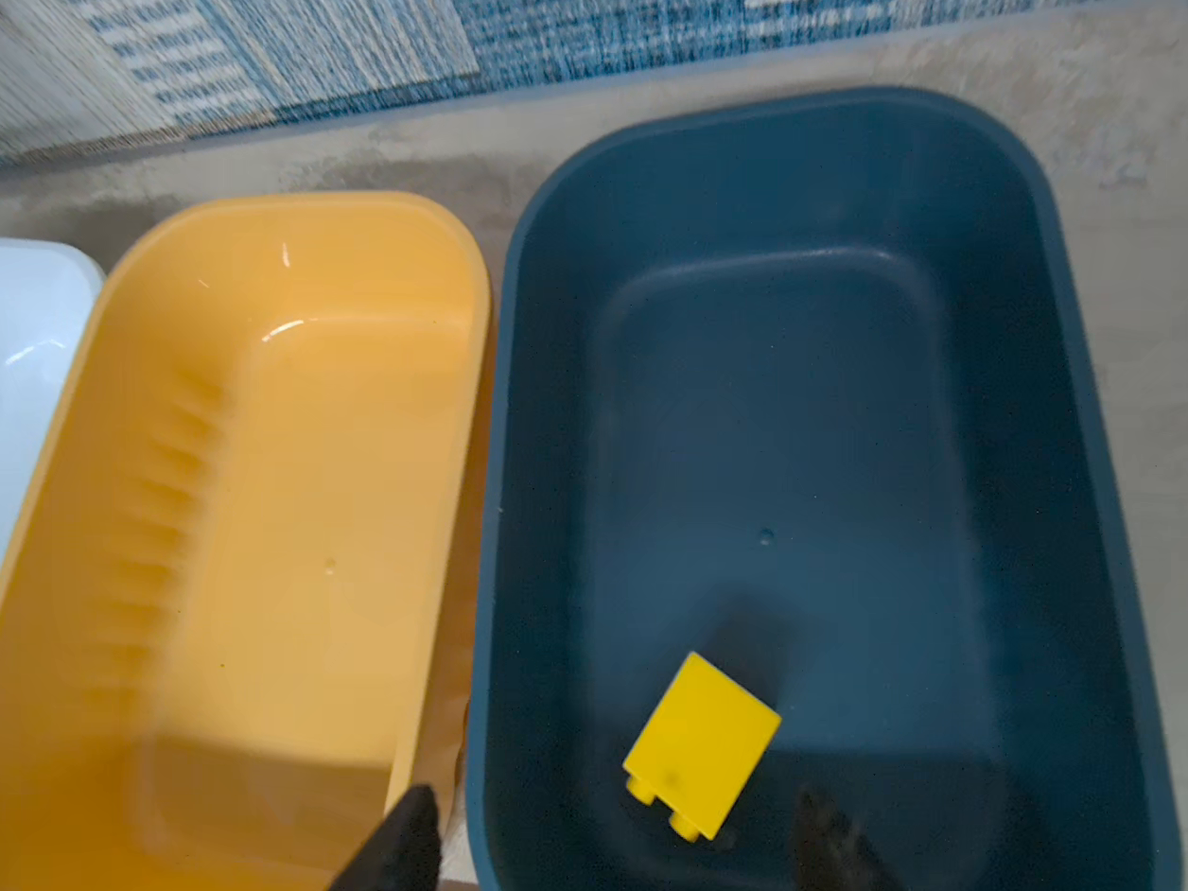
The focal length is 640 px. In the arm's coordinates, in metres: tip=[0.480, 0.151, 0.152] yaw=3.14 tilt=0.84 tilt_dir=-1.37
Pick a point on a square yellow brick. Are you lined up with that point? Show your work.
Square yellow brick: at (711, 726)
Where the gripper would land if lowered straight down: (685, 782)
Offset right in the picture ~ 0.009 m
Offset up in the picture ~ 0.014 m
Picture right, in the arm's axes = (cos(yaw), sin(yaw)) = (cos(3.14), sin(3.14)) = (-1.000, 0.002)
Picture up, in the arm's axes = (-sin(yaw), cos(yaw)) = (-0.002, -1.000)
Move = offset right * picture right + offset up * picture up = 0.009 * (-1.000, 0.002) + 0.014 * (-0.002, -1.000) = (-0.009, -0.014) m
New position = tip + move = (0.480, 0.151) + (-0.009, -0.014) = (0.471, 0.137) m
Length of the move = sqrt((-0.009)**2 + (-0.014)**2) = 0.017 m
Lined up (within 0.02 m)? 0.017 < 0.02, so yes
